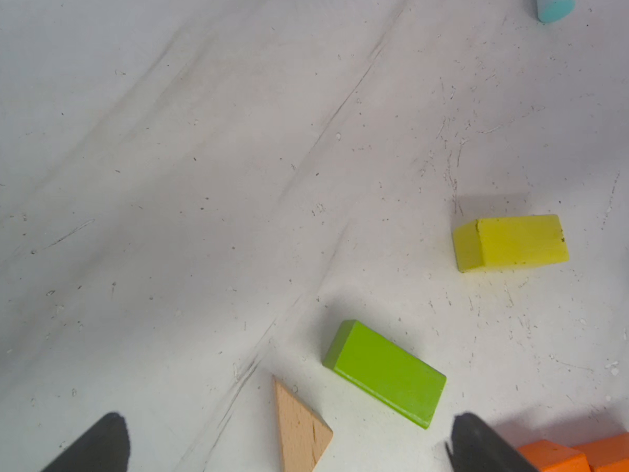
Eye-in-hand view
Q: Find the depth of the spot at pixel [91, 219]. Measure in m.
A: 0.22m.
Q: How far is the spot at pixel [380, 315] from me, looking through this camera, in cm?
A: 24cm.
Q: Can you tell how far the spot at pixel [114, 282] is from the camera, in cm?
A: 21cm.
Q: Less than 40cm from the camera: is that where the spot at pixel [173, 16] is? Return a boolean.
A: True
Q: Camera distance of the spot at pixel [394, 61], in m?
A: 0.29m.
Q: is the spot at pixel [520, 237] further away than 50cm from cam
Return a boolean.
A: False
